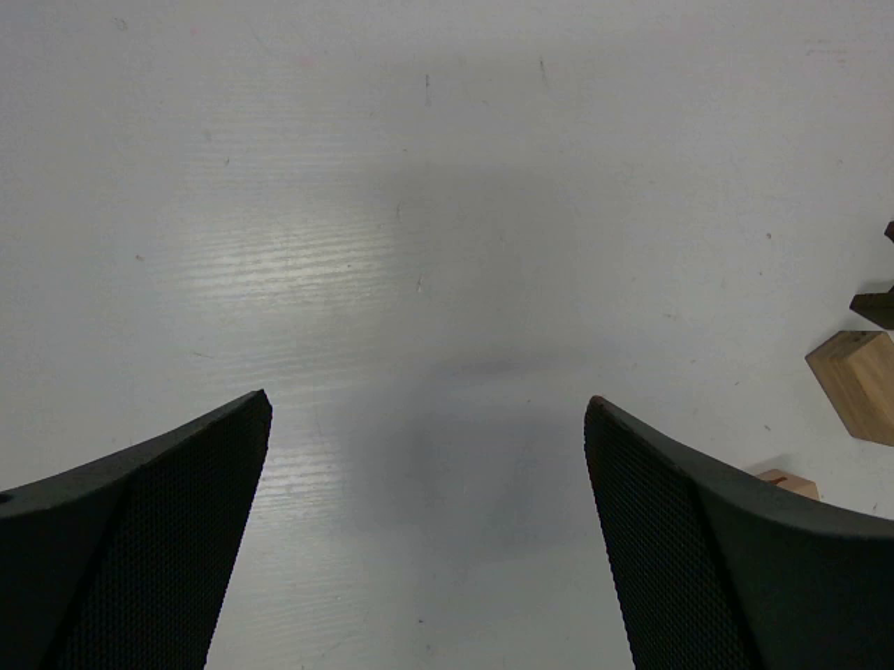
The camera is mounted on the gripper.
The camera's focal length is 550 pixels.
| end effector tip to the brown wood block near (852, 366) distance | 10.6 in |
